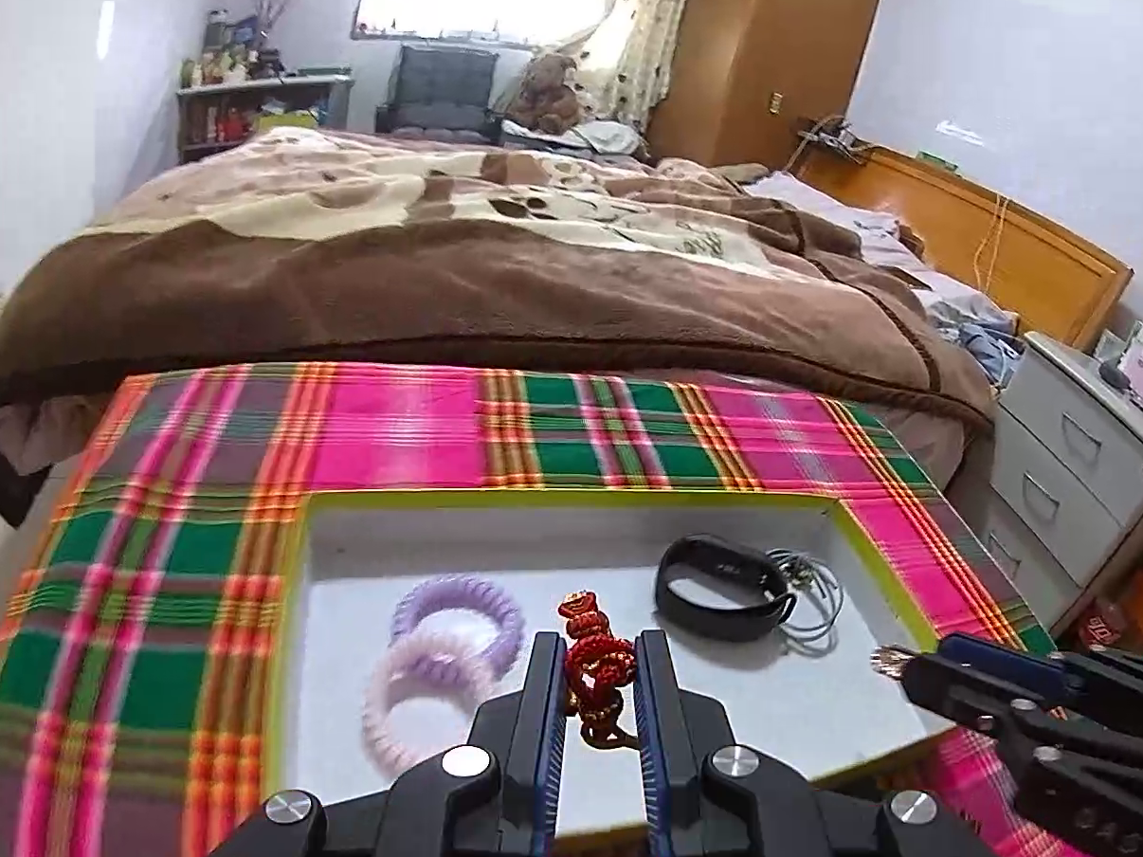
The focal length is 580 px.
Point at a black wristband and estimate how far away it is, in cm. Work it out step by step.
Position in the image: (744, 568)
Opposite edges: (657, 569), (790, 613)
Apparent size = sqrt((790 - 657)^2 + (613 - 569)^2) = 140 px
Real size ≈ 6.8 cm
Distance = focal length * real size / apparent size = 580 * 6.8 / 140 = 28.2 cm
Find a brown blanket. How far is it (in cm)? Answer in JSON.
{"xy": [291, 246], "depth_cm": 61.9}
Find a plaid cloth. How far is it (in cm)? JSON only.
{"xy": [117, 645], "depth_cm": 17.6}
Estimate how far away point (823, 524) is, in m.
0.321
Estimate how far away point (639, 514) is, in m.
0.285
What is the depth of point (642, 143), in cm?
238.6
